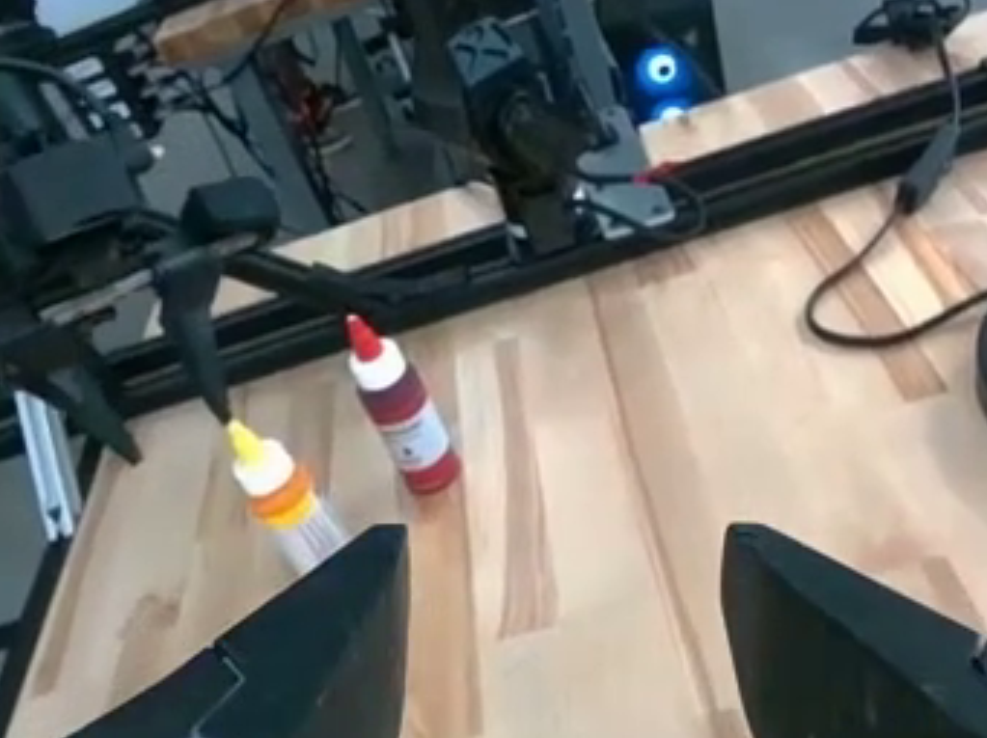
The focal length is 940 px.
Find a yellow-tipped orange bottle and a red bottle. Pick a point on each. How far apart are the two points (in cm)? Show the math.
Yellow-tipped orange bottle: pixel (290, 507), depth: about 48.0 cm
Red bottle: pixel (395, 395), depth: about 50.8 cm
Difference in the image plane: about 7.7 cm
Depth difference = 50.8 - 48.0 = 2.8 cm
Total distance = sqrt(difference in the image plane^2 + depth difference^2) = sqrt(7.7^2 + 2.8^2) = 8.2 cm
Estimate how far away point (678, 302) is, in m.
0.608
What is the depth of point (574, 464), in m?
0.534
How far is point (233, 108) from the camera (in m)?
1.744
